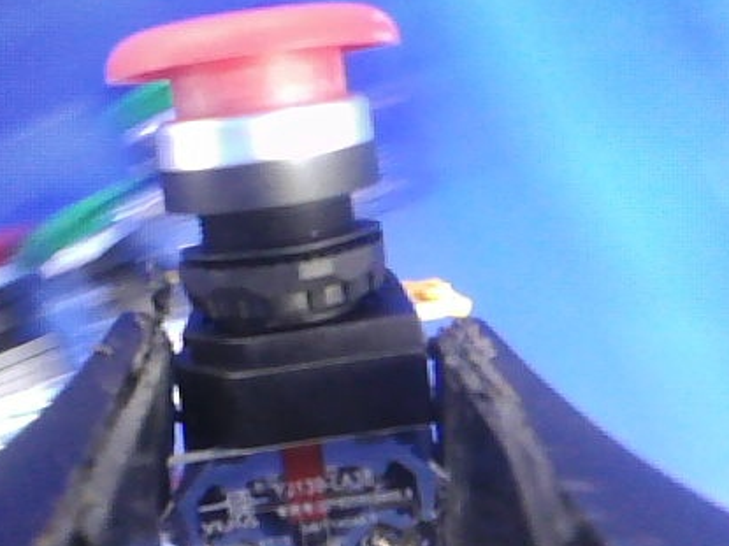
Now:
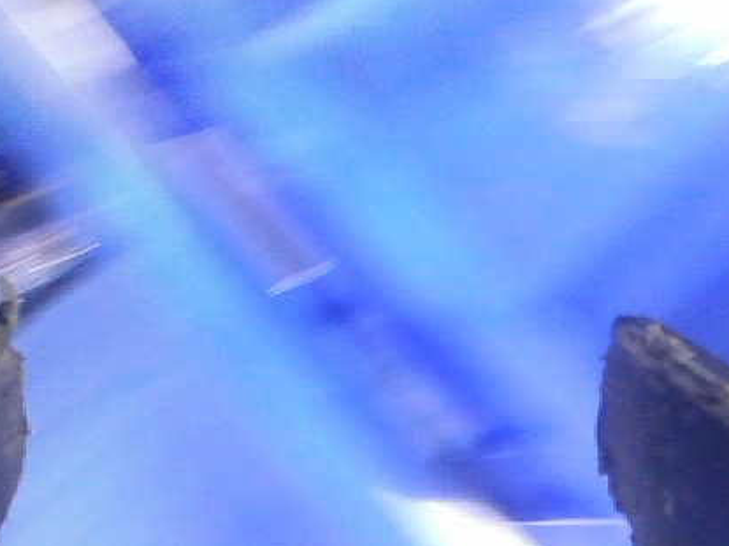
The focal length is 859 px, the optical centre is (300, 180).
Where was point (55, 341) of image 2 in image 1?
hidden
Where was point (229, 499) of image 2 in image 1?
hidden
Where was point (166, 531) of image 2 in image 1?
hidden
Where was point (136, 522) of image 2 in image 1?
hidden
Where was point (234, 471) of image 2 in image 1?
hidden
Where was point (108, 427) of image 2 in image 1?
hidden
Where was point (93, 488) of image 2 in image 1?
hidden
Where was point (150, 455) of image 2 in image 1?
hidden
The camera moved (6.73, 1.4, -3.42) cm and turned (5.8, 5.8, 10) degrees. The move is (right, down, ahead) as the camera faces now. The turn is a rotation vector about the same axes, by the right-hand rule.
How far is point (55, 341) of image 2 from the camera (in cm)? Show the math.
In image 1: hidden, so can't triangulate
Depth by eye ≈ 35.5 cm
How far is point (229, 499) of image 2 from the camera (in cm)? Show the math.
In image 1: hidden, so can't triangulate
Depth by eye ≈ 33.4 cm
